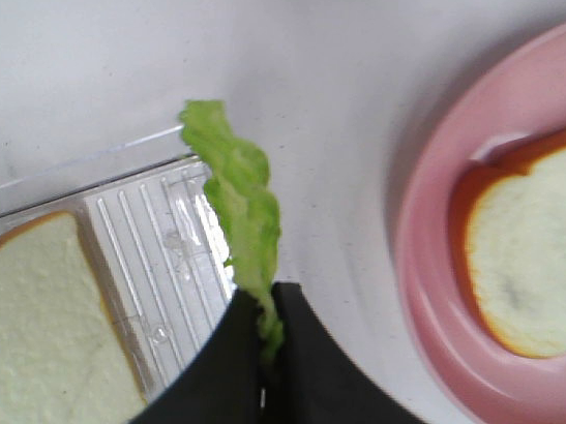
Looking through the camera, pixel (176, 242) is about 25.6 cm away.
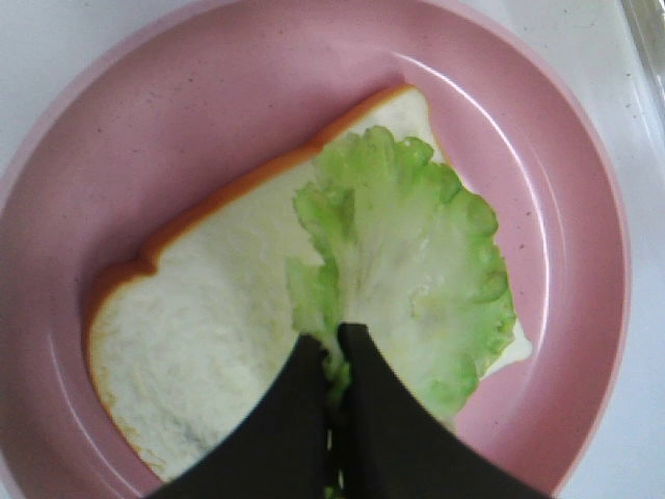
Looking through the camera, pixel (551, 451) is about 19.9 cm away.
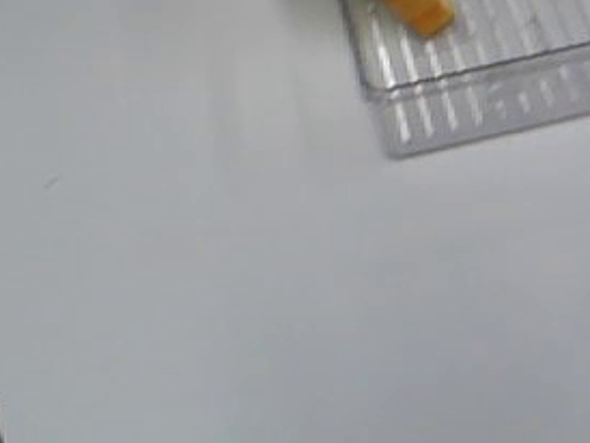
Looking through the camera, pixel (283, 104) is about 48.9 cm away.
